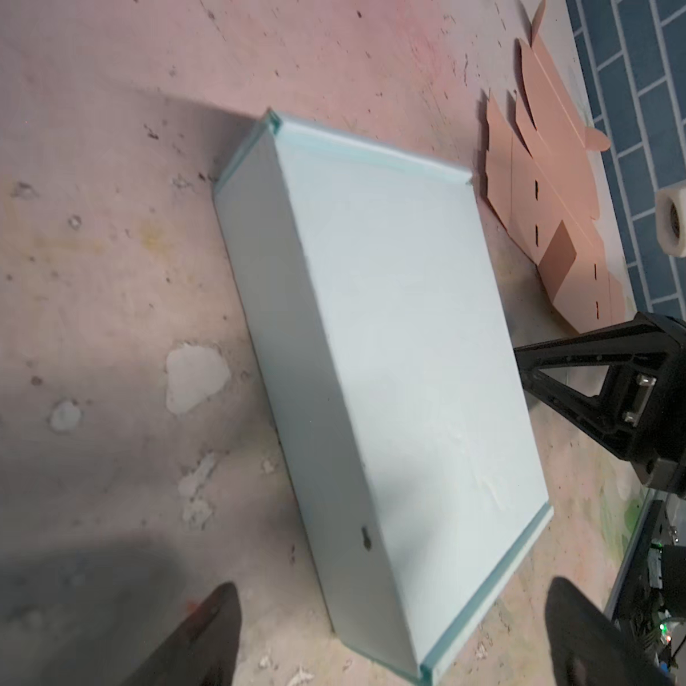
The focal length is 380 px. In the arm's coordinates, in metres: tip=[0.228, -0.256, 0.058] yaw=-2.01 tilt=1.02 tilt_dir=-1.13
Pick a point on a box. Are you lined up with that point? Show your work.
Box: at (391, 357)
Spot straight below the gripper: (280, 569)
Error right in the picture ~ 0.010 m
Error up in the picture ~ 0.061 m
Picture right, in the arm's axes = (cos(yaw), sin(yaw)) = (cos(-2.01), sin(-2.01)) = (-0.425, -0.905)
Picture up, in the arm's axes = (-sin(yaw), cos(yaw)) = (0.905, -0.425)
Move = error right * picture right + error up * picture up = 0.010 * (-0.425, -0.905) + 0.061 * (0.905, -0.425) = (0.051, -0.035) m
Target = tip + move = (0.228, -0.256) + (0.051, -0.035) = (0.279, -0.291) m
Distance to move = sqrt(0.051**2 + (-0.035)**2) = 0.062 m
Lined up (within 0.02 m)? 0.062 >= 0.02, so no
